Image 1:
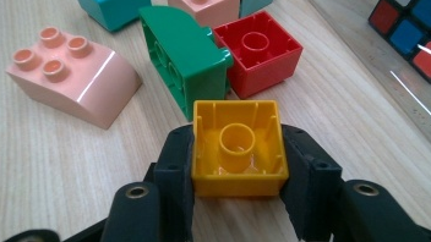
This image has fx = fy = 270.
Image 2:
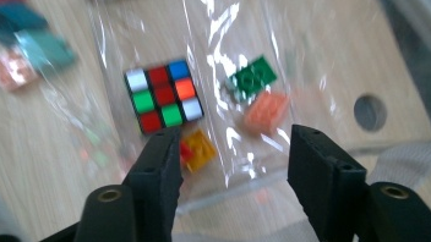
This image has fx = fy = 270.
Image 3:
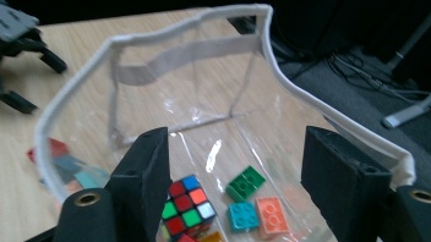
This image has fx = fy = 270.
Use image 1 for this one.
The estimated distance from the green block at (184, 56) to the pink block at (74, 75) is 55 mm.
